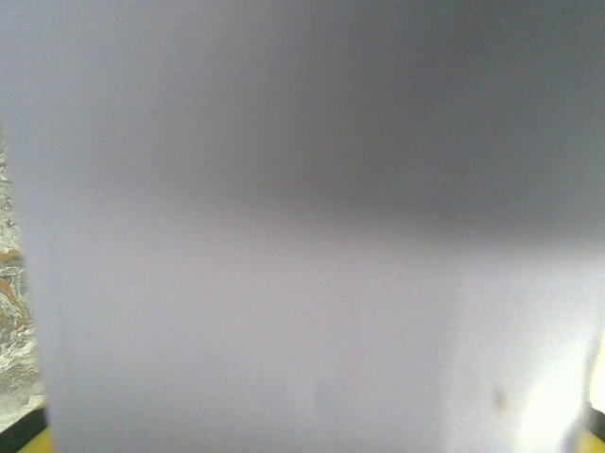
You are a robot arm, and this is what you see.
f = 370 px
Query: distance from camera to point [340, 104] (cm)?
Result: roughly 16 cm
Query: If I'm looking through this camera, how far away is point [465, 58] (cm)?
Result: roughly 17 cm
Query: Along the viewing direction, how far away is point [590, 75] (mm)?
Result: roughly 188 mm
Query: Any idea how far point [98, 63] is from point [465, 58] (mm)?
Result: roughly 156 mm
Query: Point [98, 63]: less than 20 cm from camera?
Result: yes
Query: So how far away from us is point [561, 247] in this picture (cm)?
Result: roughly 21 cm
